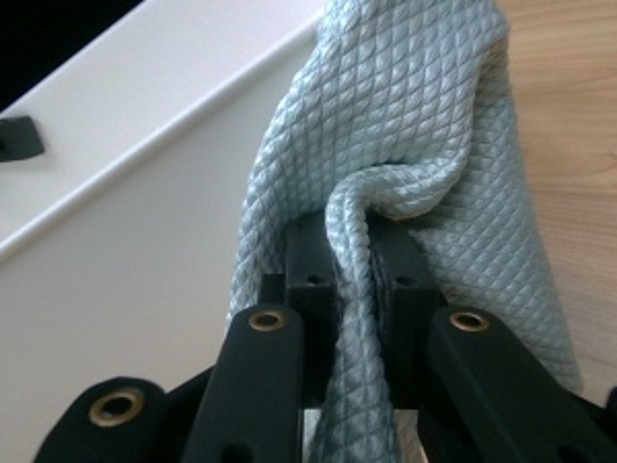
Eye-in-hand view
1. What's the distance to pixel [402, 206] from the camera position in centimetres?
Roughly 10 cm.
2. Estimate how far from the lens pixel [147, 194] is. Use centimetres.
Roughly 10 cm.
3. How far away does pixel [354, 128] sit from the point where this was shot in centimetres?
Roughly 9 cm.
